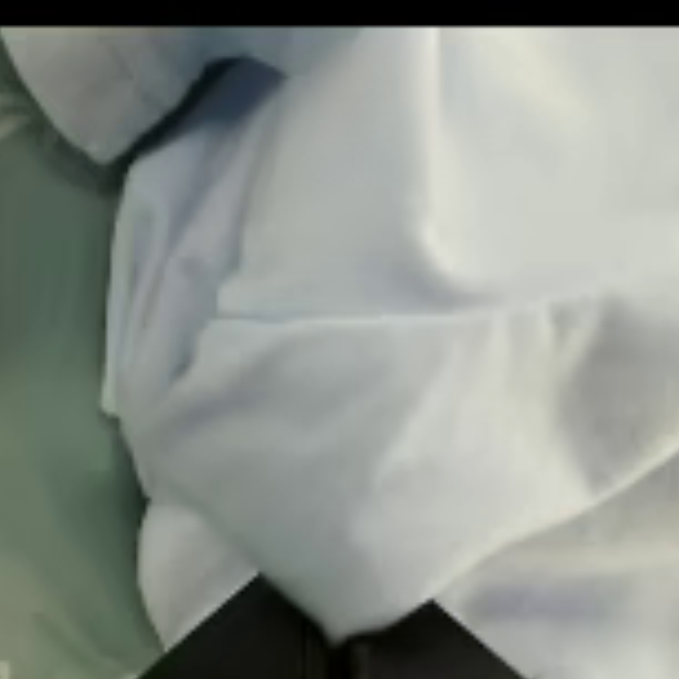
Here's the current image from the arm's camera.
Q: Can you measure the spot at <77, 113> to the spot at <90, 113> in cm?
A: 0.2cm
Q: Along the viewing direction, how far away is the spot at <77, 113>?
Options: 8.4cm | 4.4cm | 16.2cm
A: 16.2cm
Q: Please tell me the depth of the spot at <90, 113> as seen from the camera.
Options: 16.3cm | 30.6cm
A: 16.3cm
